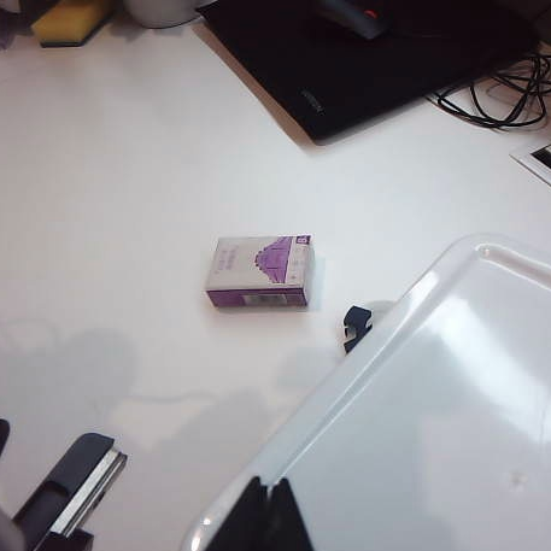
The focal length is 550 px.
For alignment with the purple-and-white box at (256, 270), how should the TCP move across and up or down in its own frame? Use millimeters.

46 mm to the left / 119 mm down

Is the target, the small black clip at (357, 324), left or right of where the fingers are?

Right

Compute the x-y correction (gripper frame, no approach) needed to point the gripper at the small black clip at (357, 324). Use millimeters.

28 mm to the right / 136 mm down

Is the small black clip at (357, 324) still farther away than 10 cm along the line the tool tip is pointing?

Yep

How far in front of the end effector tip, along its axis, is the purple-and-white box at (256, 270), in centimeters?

About 28.9 cm

